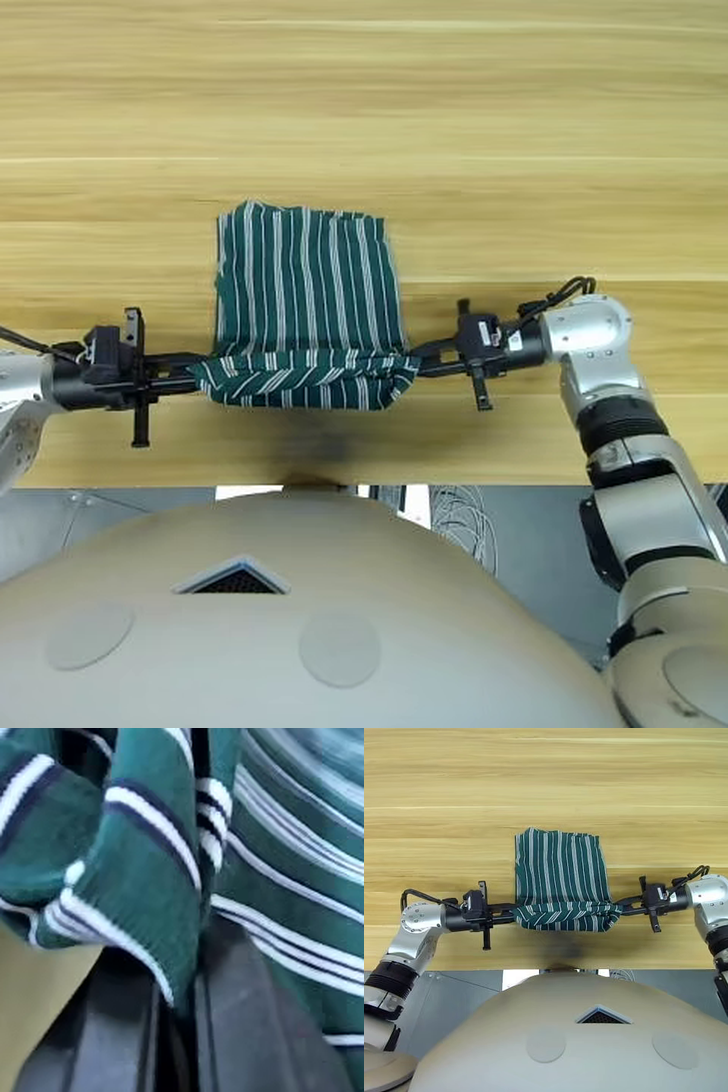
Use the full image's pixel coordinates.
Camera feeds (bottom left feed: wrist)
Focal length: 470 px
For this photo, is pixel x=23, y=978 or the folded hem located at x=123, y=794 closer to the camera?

folded hem located at x=123, y=794

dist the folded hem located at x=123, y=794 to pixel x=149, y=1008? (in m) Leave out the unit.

0.033

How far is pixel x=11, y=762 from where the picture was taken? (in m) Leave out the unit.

0.077

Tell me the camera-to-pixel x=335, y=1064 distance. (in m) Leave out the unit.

0.061

